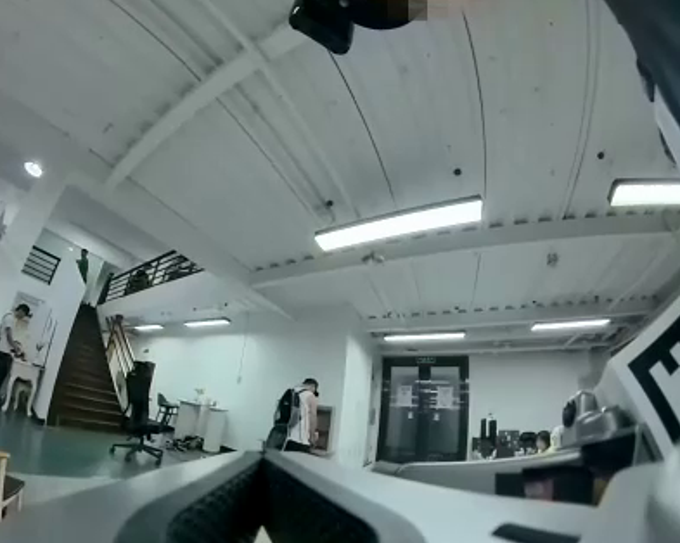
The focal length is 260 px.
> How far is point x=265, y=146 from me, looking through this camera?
Approx. 1.66 m
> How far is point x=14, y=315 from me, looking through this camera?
Approx. 1.71 m
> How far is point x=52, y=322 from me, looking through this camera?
Approx. 2.14 m
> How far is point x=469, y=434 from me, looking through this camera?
Approx. 4.15 m
